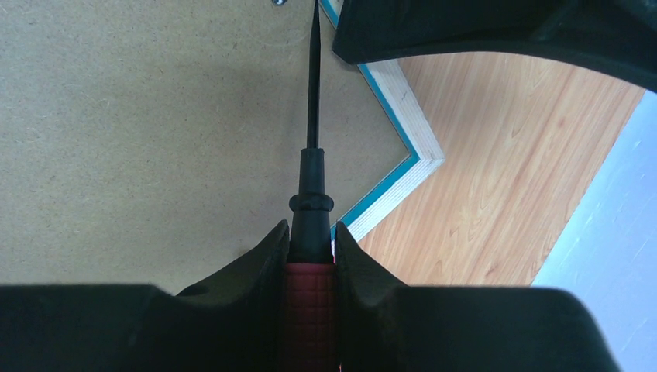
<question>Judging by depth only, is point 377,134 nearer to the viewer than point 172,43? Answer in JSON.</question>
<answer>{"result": false}</answer>
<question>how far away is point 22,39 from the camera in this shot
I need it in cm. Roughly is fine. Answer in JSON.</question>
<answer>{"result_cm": 11}</answer>
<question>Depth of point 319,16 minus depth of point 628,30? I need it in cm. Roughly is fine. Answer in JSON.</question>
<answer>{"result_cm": 7}</answer>
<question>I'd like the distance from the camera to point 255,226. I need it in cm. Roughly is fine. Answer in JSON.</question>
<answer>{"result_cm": 18}</answer>
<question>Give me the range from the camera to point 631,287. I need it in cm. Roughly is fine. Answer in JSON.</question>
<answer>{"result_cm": 33}</answer>
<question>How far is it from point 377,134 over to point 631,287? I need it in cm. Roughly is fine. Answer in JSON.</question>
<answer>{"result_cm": 33}</answer>
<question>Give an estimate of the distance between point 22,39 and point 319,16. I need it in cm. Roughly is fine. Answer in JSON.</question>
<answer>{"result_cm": 11}</answer>
